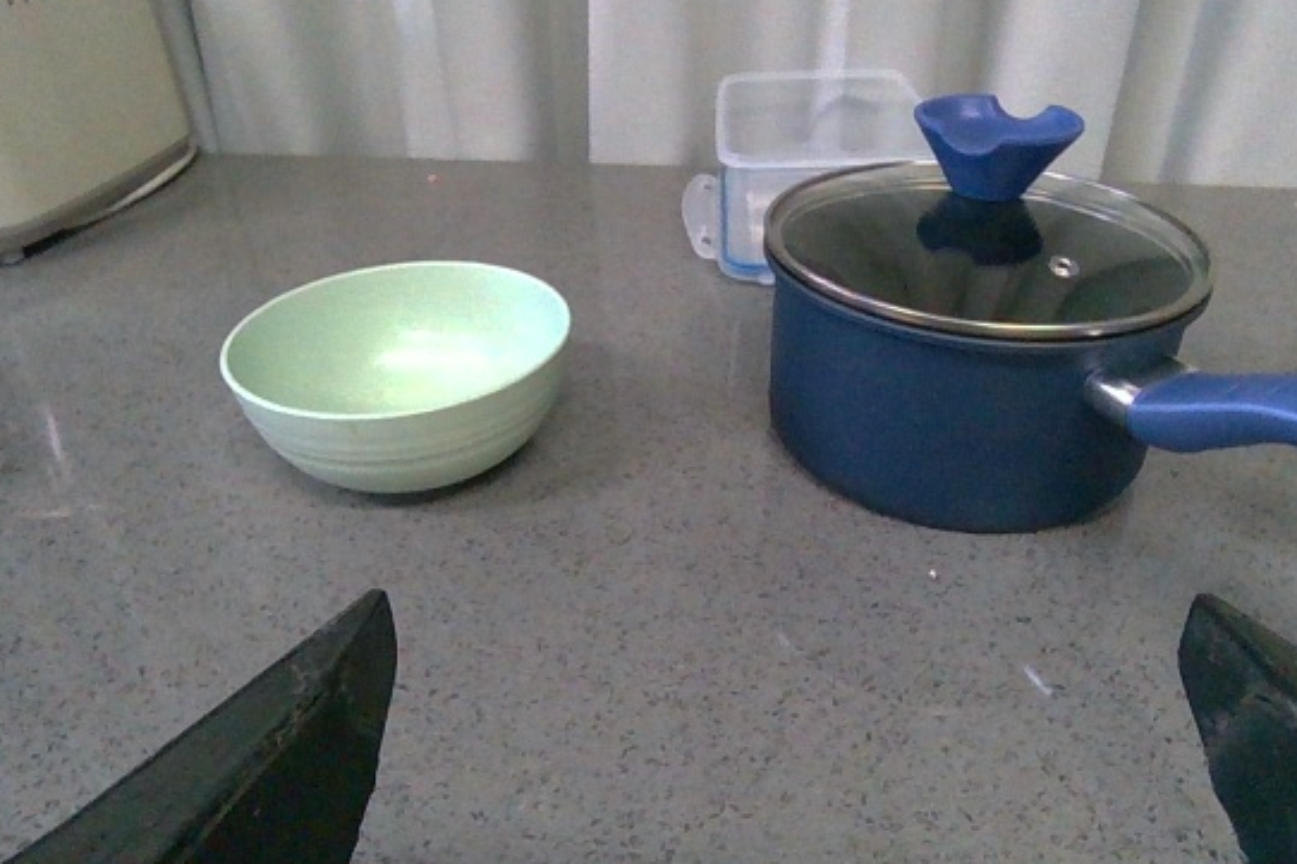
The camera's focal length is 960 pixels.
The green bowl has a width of 5 inches.
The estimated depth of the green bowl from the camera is 17 inches.
